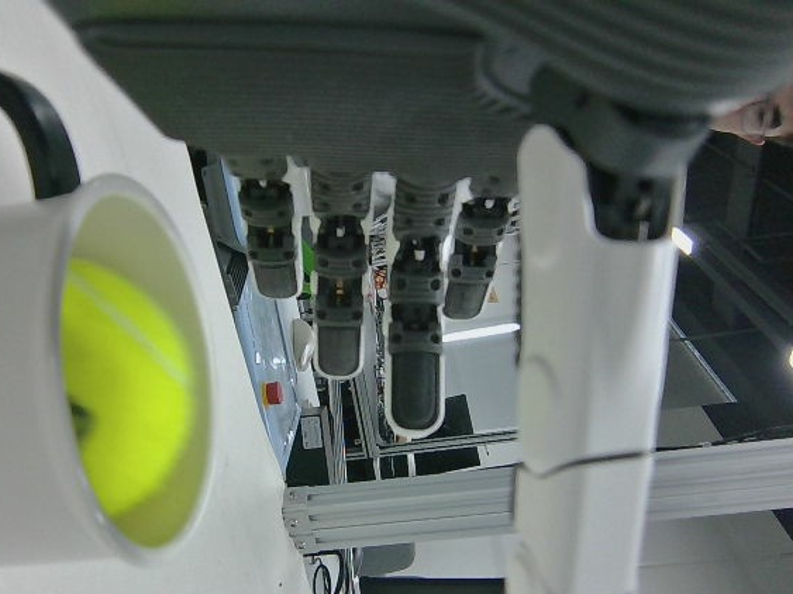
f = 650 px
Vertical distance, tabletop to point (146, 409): 2.7 in.
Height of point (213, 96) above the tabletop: 5.2 in.
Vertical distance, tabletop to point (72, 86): 0.0 in.
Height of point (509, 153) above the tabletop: 6.6 in.
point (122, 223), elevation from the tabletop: 2.9 in.
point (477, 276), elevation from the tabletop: 6.8 in.
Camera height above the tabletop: 6.0 in.
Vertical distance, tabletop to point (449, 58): 6.3 in.
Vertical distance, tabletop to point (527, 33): 6.6 in.
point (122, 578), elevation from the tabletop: 0.0 in.
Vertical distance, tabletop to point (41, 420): 3.1 in.
